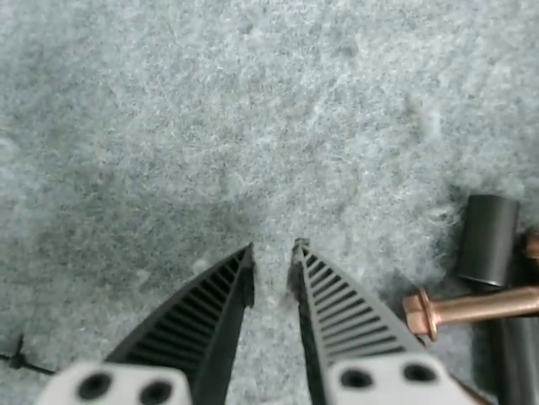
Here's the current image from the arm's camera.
### Please say which way the bolt at <472, 308> must be moved horizontally for it to be centred in this photo.
left

### To head to the bolt at <472, 308>, should the sleeve at <488, 240> move down or up in the image?
down

